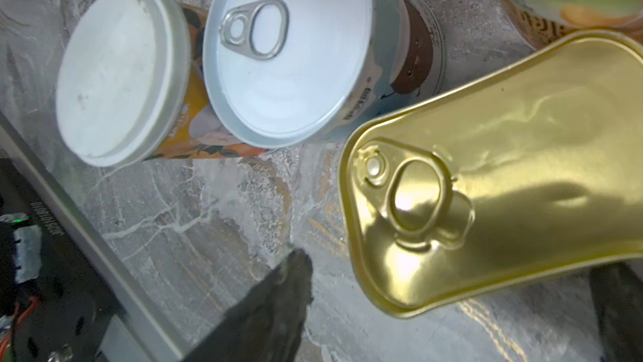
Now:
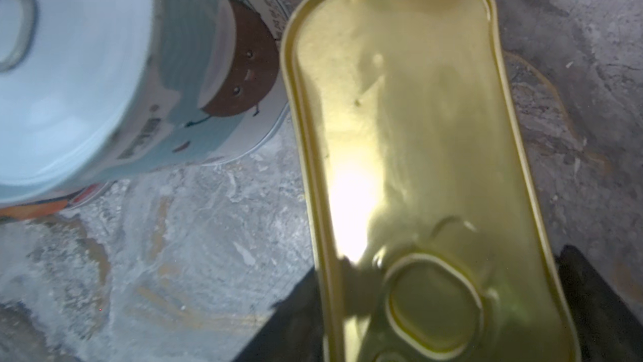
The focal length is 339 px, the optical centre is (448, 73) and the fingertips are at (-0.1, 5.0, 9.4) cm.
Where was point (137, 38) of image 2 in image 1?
[359, 25]
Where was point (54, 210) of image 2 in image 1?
[255, 154]
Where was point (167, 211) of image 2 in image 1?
[331, 161]
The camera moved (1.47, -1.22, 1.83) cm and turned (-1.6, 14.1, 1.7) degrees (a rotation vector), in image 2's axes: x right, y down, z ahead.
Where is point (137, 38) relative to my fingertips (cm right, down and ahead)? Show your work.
In image 1: (359, 25)
Lens distortion: small
With the camera's turn undone = (359, 25) rotated by (1.6, -14.1, -1.7) degrees = (259, 14)
Shift in x = 259 − 137 = 122 px
Pixels from centre = 259 − 448 = -189 px
Depth = (focal length × move right − pixels from centre × move ahead) / shift = (339 × 1.47 − (-189) × 1.83) / 122 = (498.33 − (-345.87)) / 122 = 844.2 / 122 = 6.9 cm
Right of the camera = (x − centre x) × depth / focal length = (137 − 448) × 6.9 / 339 = -6.3 cm
Down from the camera = (y − centre y) × depth / focal length = (38 − 73) × 6.9 / 339 = -0.7 cm
Offset = (right, down, depth) − fingertips = (-6.3, -0.7, 6.9) − (-0.1, 5.0, 9.4) = (-6.2, -5.7, -2.5) cm
Between the fingers? no
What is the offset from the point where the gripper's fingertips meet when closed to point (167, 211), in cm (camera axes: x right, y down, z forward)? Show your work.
In image 1: (331, 161)
Lens distortion: small
With the camera's turn undone = (331, 161) rotated by (1.6, -14.1, -1.7) degrees = (231, 167)
Shift in x = 231 − 167 = 64 px
Pixels from centre = 231 − 448 = -217 px
Depth = (focal length × move right − pixels from centre × move ahead) / shift = (339 × 1.47 − (-217) × 1.83) / 64 = (498.33 − (-397.11)) / 64 = 895.44 / 64 = 14.0 cm
Right of the camera ≈ -11.6 cm
Down from the camera ≈ 5.4 cm
Offset = (right, down, depth) − fingertips = (-11.6, 5.4, 14.0) − (-0.1, 5.0, 9.4) = (-11.5, 0.4, 4.6) cm
Between the fingers? no
